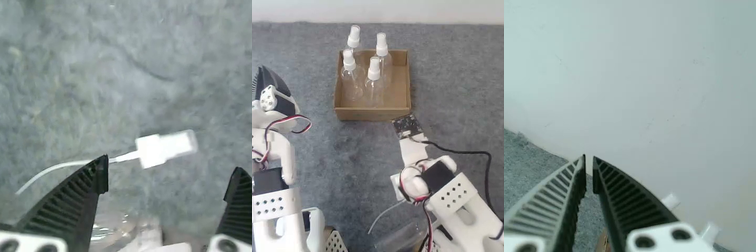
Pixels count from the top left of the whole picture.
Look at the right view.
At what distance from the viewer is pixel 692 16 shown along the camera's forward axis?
38.3 cm

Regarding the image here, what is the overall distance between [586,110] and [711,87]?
0.766ft

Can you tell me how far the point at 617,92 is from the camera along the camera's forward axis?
443 mm

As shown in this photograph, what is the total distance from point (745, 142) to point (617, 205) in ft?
1.286

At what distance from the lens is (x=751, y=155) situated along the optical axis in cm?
43.5

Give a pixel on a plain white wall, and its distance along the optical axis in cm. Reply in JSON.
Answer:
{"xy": [655, 79], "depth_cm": 42.2}

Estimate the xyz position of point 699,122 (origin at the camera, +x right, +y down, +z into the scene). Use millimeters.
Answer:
(123, -6, 432)

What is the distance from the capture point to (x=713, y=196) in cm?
48.2

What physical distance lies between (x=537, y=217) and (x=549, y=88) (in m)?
0.420

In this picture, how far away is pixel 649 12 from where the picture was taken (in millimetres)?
390

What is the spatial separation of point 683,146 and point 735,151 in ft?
0.295

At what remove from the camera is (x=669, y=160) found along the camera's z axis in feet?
1.547

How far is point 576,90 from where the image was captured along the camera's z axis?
457mm

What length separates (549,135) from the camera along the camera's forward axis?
50.3cm

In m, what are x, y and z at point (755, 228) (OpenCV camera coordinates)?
(0.248, 0.202, 0.484)
